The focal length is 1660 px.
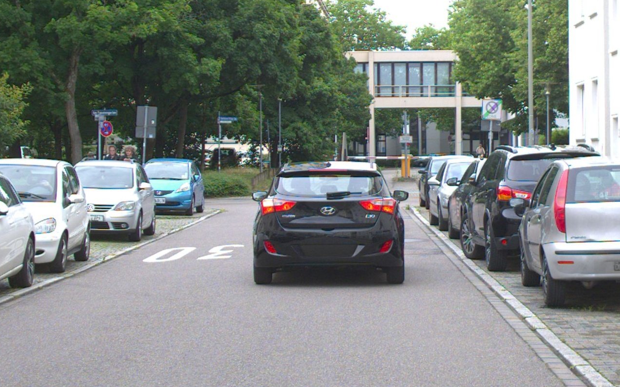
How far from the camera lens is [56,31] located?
2550 inches

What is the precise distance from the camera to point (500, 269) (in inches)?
891

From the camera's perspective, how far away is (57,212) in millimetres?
23789

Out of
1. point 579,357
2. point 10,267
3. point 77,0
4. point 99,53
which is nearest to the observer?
point 579,357

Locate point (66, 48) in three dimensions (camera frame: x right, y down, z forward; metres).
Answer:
(-9.87, -5.88, 67.76)

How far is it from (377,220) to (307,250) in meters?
0.88

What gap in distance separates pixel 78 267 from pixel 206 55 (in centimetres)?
4192

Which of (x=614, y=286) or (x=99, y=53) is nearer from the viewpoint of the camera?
(x=614, y=286)

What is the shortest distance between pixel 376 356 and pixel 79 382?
250 centimetres

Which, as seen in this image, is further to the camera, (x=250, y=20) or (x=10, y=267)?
(x=250, y=20)

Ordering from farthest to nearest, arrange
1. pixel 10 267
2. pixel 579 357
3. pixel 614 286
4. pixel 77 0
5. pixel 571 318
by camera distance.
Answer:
pixel 77 0 → pixel 10 267 → pixel 614 286 → pixel 571 318 → pixel 579 357

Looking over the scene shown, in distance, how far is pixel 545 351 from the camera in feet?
43.3

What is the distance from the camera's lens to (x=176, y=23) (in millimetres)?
62706

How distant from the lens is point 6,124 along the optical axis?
145ft

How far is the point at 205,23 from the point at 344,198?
4924 cm

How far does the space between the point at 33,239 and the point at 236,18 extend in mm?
48998

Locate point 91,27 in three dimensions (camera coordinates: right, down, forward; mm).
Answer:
(-8072, -6116, 61850)

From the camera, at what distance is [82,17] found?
2747 inches

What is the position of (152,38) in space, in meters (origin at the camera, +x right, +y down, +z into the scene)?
(-6.75, -6.60, 71.42)

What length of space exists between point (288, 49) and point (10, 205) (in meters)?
50.7

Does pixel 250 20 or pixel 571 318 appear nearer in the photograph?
pixel 571 318

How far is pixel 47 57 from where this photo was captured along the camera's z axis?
2431 inches

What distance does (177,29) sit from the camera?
206 ft
